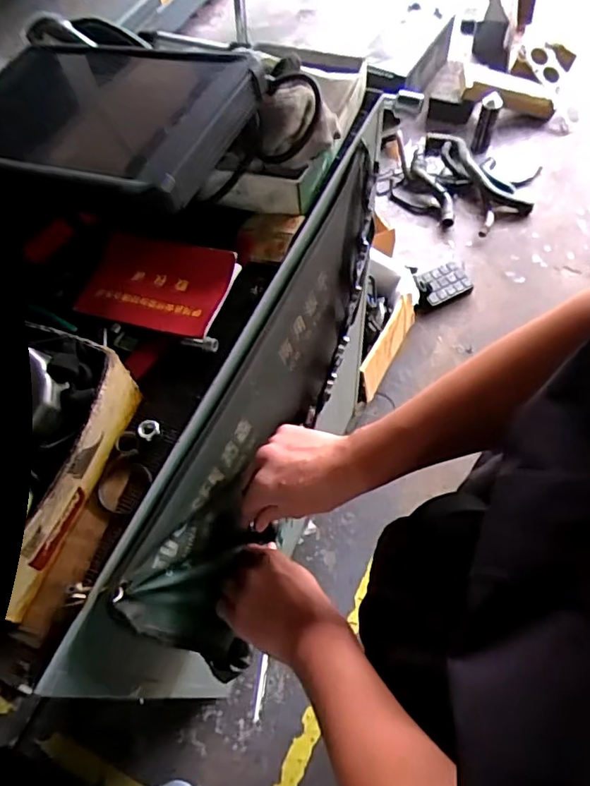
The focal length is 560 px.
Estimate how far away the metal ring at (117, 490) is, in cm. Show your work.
Opposite edges: (140, 464), (105, 511)
True span ≈ 4.8 cm
Apparent span = √((140 − 105)² + (511 − 464)²) = 59 px
Distance from the camera = focal length × true span ÷ apparent span = 560 × 4.8 ÷ 59 = 45.6 cm
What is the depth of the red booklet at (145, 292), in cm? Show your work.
Opposite edges: (94, 271), (225, 299)
True span ≈ 13.3 cm
Apparent span = √((225 − 94)² + (299 − 271)²) = 134 px
Distance from the camera = focal length × true span ÷ apparent span = 560 × 13.3 ÷ 134 = 55.6 cm
